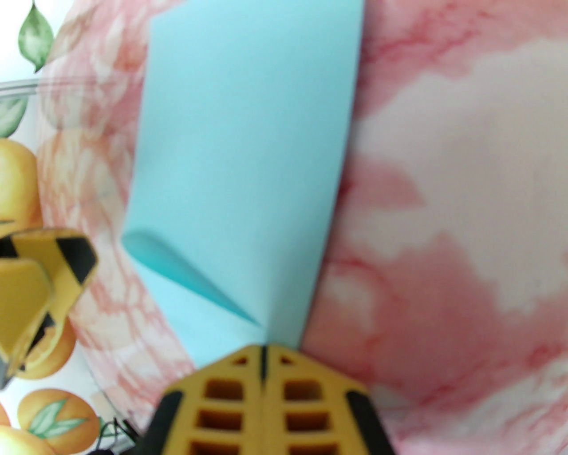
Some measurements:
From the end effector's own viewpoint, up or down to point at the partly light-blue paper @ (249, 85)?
up
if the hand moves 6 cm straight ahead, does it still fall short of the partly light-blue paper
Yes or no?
no
